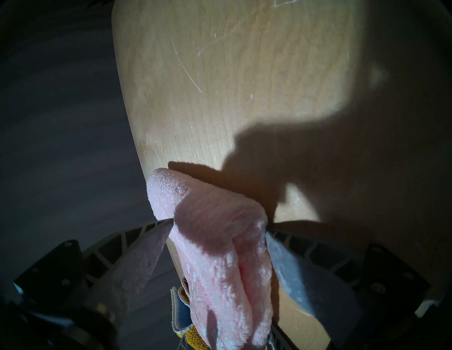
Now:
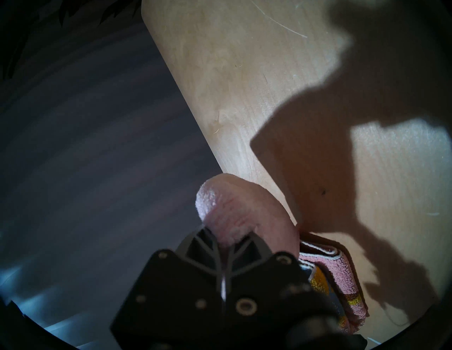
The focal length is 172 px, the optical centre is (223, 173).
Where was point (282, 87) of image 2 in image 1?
[184, 135]
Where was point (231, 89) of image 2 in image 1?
[153, 118]
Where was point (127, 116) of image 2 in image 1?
[79, 106]
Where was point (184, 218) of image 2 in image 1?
[112, 227]
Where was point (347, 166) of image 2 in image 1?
hidden
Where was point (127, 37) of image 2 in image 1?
[107, 28]
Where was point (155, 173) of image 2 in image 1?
[91, 172]
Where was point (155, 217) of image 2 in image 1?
[82, 219]
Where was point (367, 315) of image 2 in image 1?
out of view
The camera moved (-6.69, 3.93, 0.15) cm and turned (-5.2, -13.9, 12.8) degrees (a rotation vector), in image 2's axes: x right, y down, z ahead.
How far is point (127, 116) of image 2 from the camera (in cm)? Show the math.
In image 1: (79, 106)
Lens distortion: too large to triangulate
Estimated depth ≈ 78.7 cm
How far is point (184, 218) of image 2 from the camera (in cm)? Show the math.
In image 1: (112, 227)
Lens distortion: too large to triangulate
Estimated depth ≈ 94.1 cm
